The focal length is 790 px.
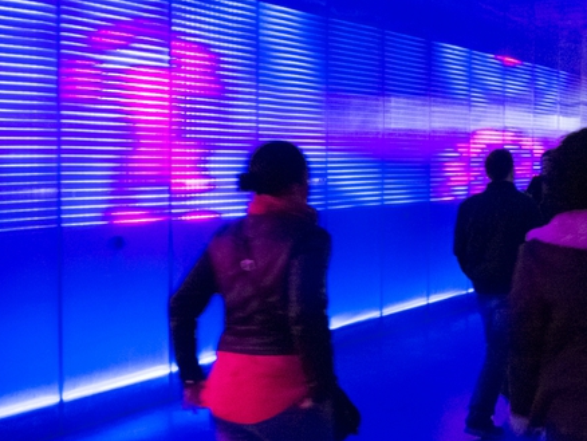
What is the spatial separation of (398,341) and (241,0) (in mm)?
3742

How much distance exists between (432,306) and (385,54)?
300cm

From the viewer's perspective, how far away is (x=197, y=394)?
2.48 meters

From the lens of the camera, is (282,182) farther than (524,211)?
No

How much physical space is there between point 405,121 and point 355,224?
4.82 feet

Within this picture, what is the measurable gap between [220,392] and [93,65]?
3.36 meters

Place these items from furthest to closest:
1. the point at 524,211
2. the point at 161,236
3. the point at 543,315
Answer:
the point at 161,236, the point at 524,211, the point at 543,315

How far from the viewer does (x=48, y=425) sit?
4860 millimetres

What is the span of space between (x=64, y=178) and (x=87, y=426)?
163cm

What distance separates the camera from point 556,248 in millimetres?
2094

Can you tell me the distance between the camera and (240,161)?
650 centimetres

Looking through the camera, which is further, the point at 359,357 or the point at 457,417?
the point at 359,357

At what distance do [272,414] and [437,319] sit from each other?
285 inches

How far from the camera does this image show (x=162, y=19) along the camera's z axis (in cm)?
564

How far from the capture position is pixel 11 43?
15.1ft

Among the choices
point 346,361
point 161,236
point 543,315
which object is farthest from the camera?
point 346,361

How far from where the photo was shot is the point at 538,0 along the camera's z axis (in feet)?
36.3

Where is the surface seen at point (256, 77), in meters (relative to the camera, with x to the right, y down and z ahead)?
(-0.32, -1.22, 6.64)

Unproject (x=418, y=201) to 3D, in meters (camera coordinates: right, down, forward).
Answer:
(1.41, -0.22, 9.11)

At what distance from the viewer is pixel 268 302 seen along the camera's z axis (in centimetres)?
233

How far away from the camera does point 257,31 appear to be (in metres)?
6.63

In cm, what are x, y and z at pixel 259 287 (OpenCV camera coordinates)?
(-10, 20, 233)

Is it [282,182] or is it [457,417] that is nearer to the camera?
[282,182]
